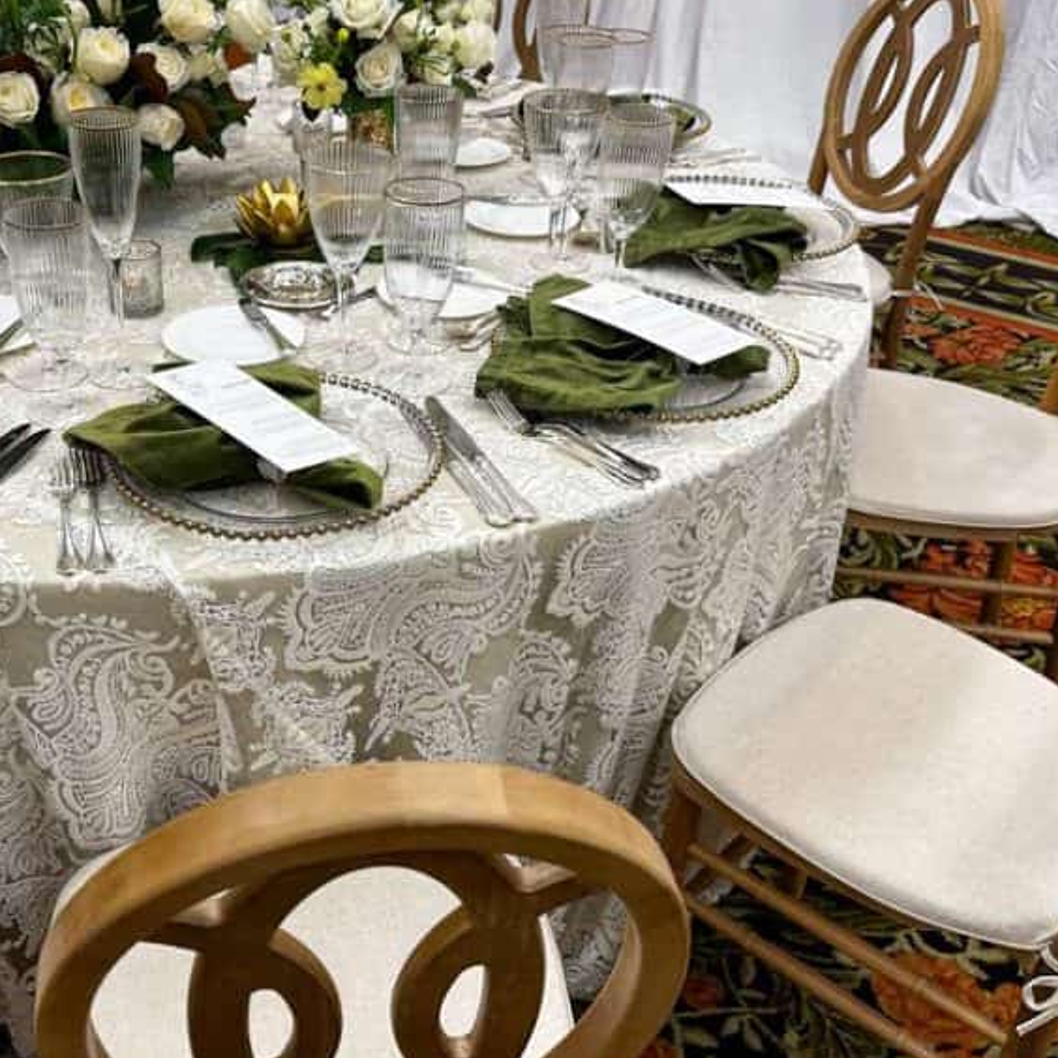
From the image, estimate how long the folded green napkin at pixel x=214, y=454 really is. Approximately 0.26 m
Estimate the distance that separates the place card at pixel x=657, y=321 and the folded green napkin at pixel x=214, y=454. Approximately 0.48 m
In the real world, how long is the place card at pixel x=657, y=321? Approximately 0.19 m
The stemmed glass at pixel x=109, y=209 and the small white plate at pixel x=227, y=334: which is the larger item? The stemmed glass
